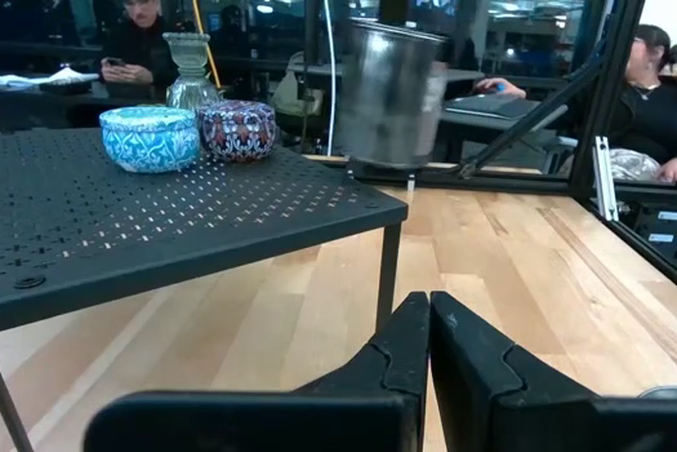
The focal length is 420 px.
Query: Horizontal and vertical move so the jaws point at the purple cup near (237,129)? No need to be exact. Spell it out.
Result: left thirteen centimetres / up two centimetres
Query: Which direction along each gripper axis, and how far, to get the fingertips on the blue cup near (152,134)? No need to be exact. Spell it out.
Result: left seventeen centimetres / up two centimetres / forward nineteen centimetres
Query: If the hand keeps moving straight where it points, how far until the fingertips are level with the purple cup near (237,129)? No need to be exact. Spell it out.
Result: twenty-three centimetres
